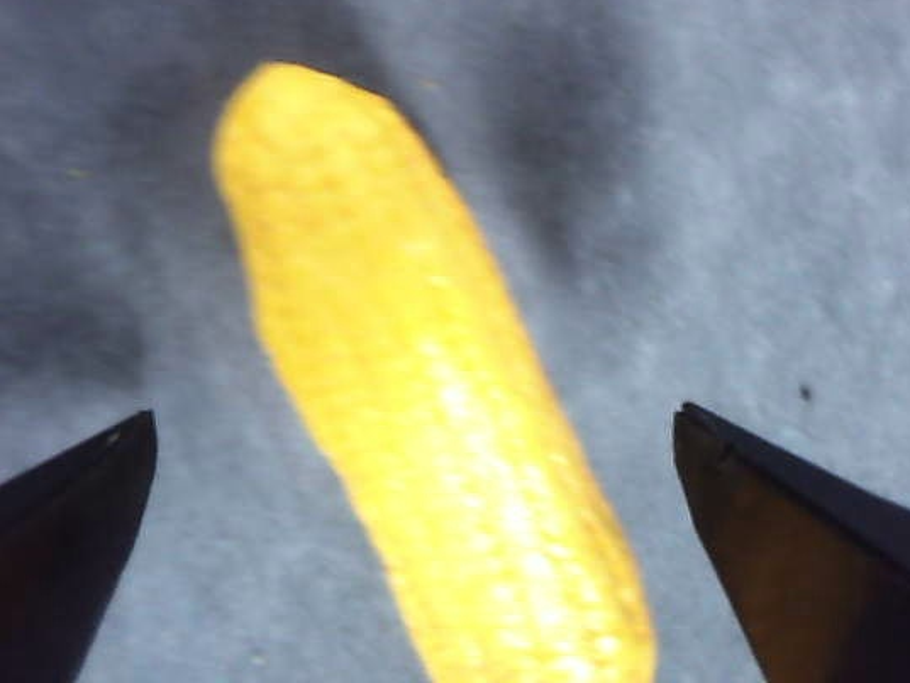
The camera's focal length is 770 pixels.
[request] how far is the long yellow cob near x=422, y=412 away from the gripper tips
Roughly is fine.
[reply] 0.01 m
